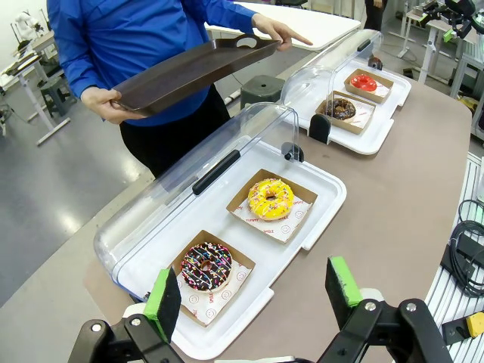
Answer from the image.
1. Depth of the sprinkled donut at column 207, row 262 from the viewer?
Estimated at 46 centimetres.
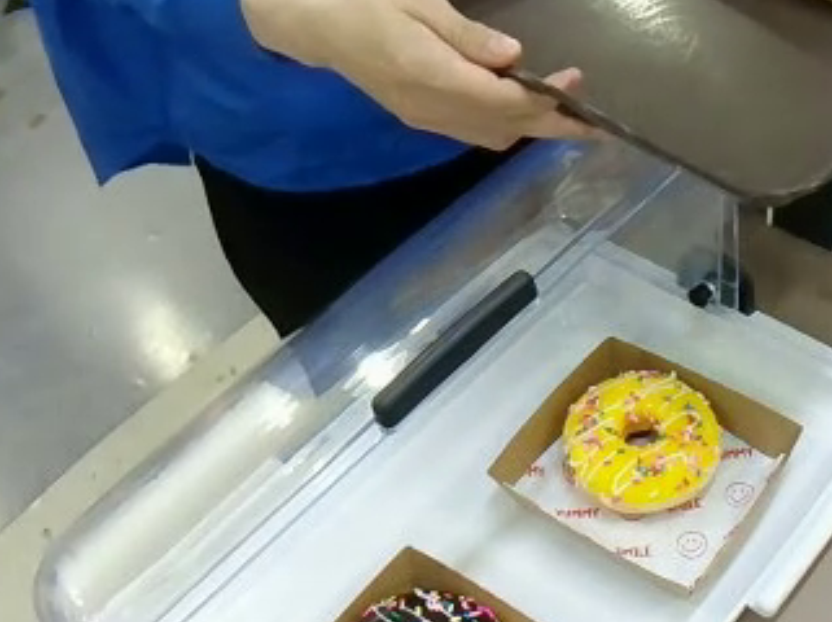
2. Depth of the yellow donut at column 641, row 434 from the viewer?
Estimated at 56 centimetres.
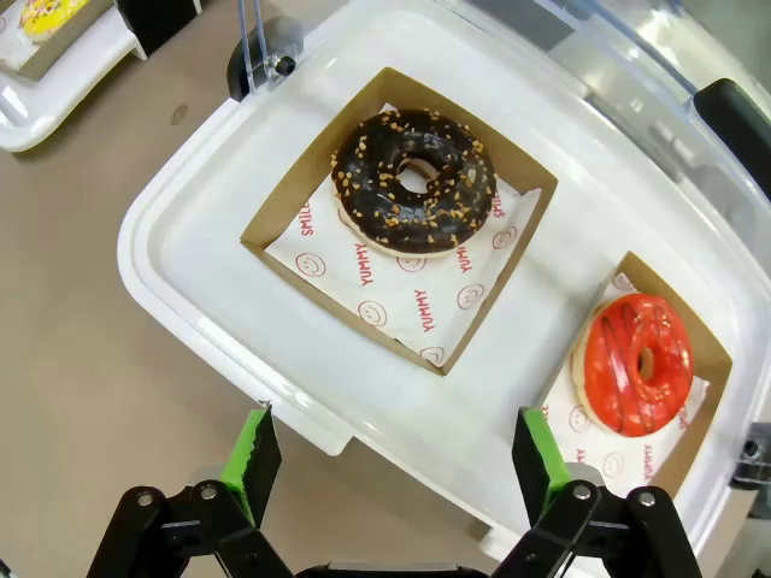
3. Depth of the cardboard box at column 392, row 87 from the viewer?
Estimated at 25 centimetres.
